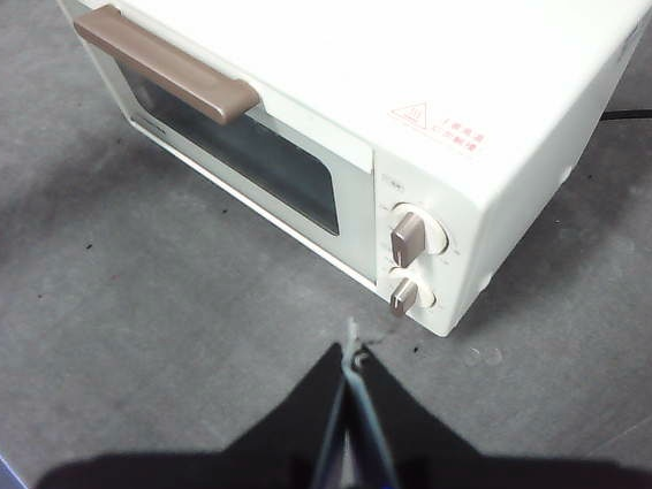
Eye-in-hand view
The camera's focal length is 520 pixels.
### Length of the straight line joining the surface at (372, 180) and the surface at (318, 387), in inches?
My estimate is 7.6 in.

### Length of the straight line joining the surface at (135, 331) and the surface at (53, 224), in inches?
My estimate is 5.7 in.

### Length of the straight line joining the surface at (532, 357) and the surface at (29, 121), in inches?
My estimate is 21.5 in.

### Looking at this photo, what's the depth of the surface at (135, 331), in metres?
0.434 m.

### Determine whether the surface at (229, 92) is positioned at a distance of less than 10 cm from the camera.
Nope.

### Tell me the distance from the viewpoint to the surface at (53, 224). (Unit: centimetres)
The camera is 49.6 cm from the surface at (53, 224).

